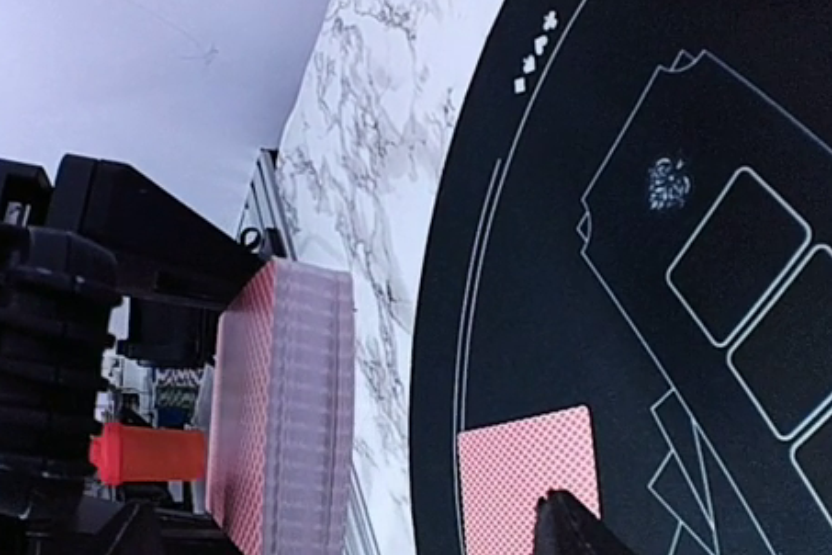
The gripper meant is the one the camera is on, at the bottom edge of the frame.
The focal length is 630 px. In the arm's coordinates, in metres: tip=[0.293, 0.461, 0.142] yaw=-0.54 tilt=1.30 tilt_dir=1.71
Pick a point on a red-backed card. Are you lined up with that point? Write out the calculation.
Red-backed card: at (518, 460)
Going straight down, the gripper lands at: (761, 462)
Gap right in the picture ≈ -0.114 m
Gap up in the picture ≈ 0.009 m
Picture right, in the arm's axes = (cos(yaw), sin(yaw)) = (cos(-0.54), sin(-0.54)) = (0.858, -0.514)
Picture up, in the arm's axes = (-sin(yaw), cos(yaw)) = (0.514, 0.858)
Move = gap right * picture right + gap up * picture up = -0.114 * (0.858, -0.514) + 0.009 * (0.514, 0.858) = (-0.093, 0.066) m
New position = tip + move = (0.293, 0.461) + (-0.093, 0.066) = (0.200, 0.527) m
Length of the move = sqrt((-0.093)^2 + 0.066^2) = 0.114 m
Lined up (within 0.02 m)? 0.114 >= 0.02, so no
